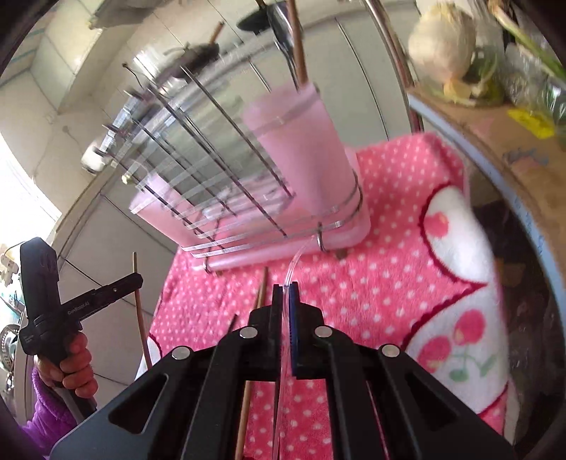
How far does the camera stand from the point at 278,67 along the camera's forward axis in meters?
0.679

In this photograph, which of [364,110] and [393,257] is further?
[364,110]

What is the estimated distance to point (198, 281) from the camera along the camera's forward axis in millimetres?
338

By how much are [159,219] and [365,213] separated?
0.815 feet

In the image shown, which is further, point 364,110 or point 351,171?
point 364,110

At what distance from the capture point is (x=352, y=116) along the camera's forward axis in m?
0.829

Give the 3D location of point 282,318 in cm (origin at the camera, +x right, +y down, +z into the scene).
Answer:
(-0.1, 3.8, 9.4)

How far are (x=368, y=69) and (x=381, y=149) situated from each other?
0.686 metres

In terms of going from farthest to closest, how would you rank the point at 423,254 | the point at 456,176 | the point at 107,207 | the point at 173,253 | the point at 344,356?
the point at 173,253, the point at 107,207, the point at 456,176, the point at 423,254, the point at 344,356

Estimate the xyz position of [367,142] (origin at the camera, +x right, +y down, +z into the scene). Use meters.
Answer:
(0.395, -0.440, 0.922)

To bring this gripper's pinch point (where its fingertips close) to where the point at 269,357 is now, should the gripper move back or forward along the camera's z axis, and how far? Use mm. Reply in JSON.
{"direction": "back", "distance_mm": 59}

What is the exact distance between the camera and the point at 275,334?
0.080m

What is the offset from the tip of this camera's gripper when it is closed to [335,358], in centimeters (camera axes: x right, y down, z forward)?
(1.6, 0.6, -6.5)

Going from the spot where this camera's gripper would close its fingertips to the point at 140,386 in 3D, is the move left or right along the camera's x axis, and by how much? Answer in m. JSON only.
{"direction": "left", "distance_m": 0.045}

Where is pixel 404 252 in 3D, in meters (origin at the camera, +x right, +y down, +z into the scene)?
(0.119, 0.019, 0.192)

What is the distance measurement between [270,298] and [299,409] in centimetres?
13.2

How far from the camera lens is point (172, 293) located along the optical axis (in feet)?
1.178

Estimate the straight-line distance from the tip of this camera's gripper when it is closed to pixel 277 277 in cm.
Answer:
13.2

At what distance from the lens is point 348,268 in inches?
8.65

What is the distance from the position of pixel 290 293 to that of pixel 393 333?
0.112 meters

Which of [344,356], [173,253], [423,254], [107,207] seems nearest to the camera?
[344,356]

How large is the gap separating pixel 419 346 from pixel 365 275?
0.295 ft

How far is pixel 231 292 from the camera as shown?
0.285 metres

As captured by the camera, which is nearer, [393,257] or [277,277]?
[393,257]

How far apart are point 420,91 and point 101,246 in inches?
45.31

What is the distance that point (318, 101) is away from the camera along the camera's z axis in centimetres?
12.7

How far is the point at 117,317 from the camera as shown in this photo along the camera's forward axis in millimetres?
652
